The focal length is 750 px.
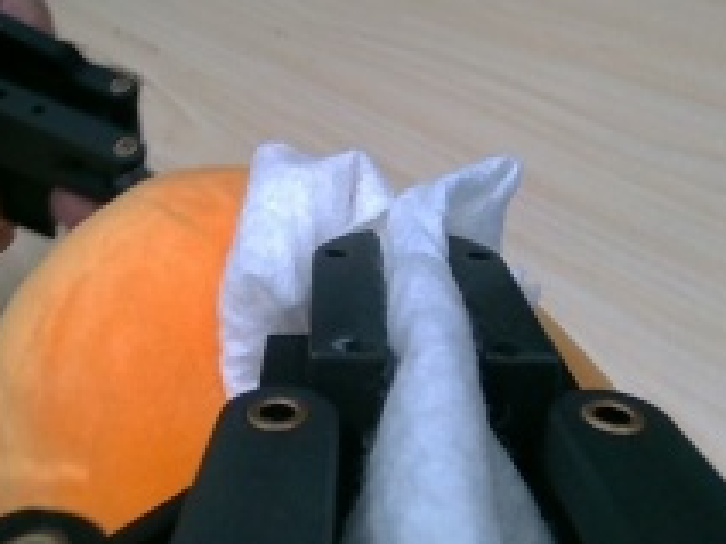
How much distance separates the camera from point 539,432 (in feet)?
0.27

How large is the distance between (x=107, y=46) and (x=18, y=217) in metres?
0.30

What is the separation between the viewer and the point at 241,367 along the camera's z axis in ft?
0.32

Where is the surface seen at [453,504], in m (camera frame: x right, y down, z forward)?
(0.008, 0.020, 0.064)

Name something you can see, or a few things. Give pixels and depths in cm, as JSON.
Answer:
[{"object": "crumpled white tissue", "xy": [405, 511], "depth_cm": 6.4}, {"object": "ball", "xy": [114, 343], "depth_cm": 9.9}]

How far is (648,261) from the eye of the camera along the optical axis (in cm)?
26.5

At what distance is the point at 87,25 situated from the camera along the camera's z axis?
502 millimetres

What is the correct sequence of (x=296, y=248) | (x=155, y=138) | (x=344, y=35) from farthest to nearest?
(x=344, y=35) → (x=155, y=138) → (x=296, y=248)

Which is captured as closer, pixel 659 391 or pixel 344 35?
pixel 659 391

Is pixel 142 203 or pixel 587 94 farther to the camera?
pixel 587 94

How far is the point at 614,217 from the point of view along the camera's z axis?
0.28 meters

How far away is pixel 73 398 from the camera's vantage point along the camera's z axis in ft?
0.31

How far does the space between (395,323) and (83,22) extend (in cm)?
49.9

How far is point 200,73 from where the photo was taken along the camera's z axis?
421mm

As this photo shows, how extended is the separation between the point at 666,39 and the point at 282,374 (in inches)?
13.62

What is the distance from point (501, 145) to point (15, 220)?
0.20 meters

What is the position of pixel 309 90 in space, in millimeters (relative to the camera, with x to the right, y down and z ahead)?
(-28, -95, 386)

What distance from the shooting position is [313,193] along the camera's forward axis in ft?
0.42
